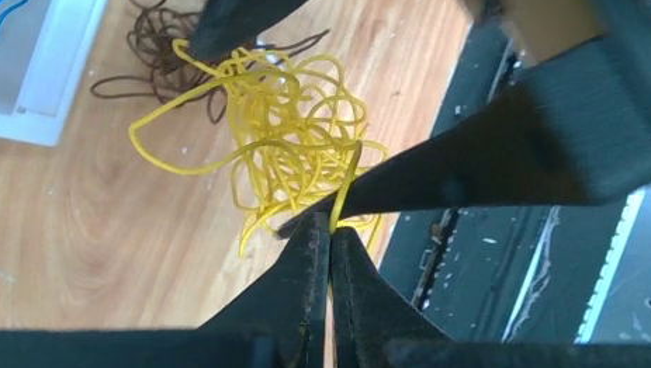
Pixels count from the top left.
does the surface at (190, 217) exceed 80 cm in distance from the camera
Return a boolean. False
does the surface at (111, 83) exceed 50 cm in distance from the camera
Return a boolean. False
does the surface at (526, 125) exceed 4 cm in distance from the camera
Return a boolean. True
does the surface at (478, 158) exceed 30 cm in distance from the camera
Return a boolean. False
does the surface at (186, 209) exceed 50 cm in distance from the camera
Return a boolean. False
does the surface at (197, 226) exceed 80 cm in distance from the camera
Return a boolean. False
